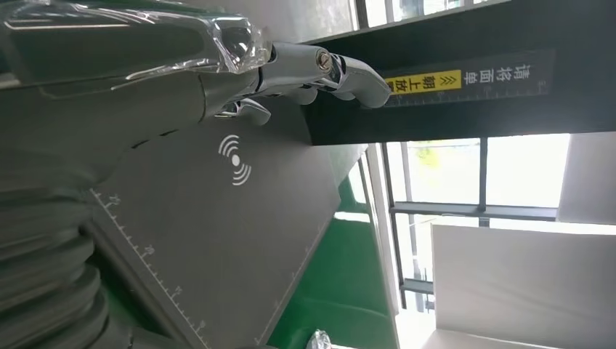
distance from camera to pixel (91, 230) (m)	0.207
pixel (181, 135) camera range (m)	0.272
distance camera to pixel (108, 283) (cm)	23.1
